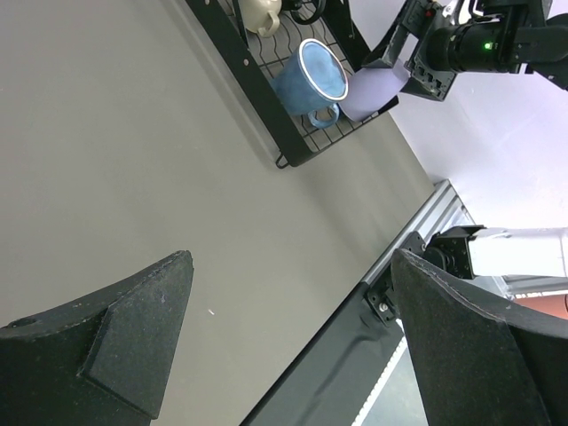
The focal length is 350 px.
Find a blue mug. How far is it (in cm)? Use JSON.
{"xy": [311, 84], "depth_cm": 45.6}
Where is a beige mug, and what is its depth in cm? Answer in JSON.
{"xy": [259, 13], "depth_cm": 51.2}
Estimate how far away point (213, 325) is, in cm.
40.0
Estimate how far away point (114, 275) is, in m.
0.36
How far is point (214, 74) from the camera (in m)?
0.50
